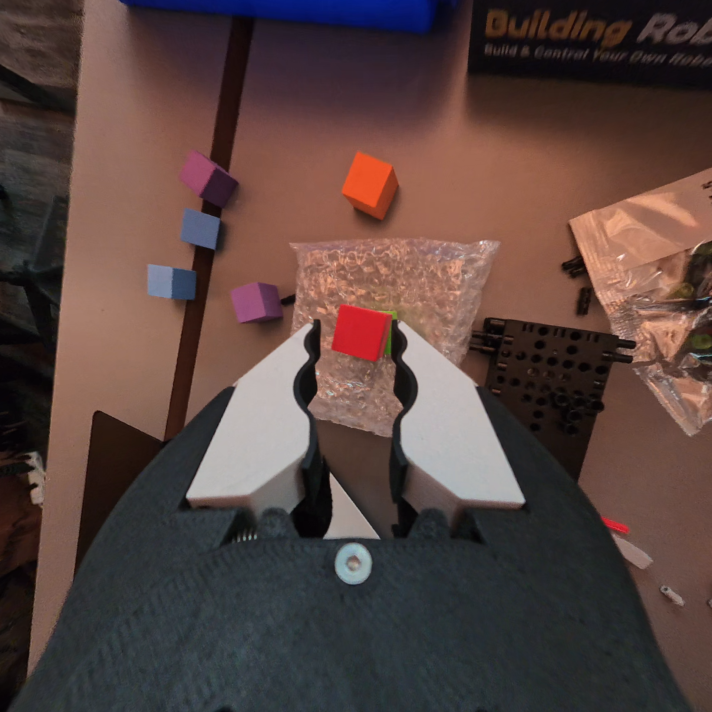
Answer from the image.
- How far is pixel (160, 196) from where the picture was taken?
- The camera is 26.2cm from pixel (160, 196).
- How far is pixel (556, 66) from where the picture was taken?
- The camera is 16.4cm from pixel (556, 66).
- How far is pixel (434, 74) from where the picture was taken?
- The camera is 19.1cm from pixel (434, 74).
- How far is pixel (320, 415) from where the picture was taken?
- The camera is 22.0cm from pixel (320, 415).
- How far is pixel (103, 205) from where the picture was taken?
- The camera is 28.1cm from pixel (103, 205).
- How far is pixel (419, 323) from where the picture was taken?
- The camera is 18.1cm from pixel (419, 323).
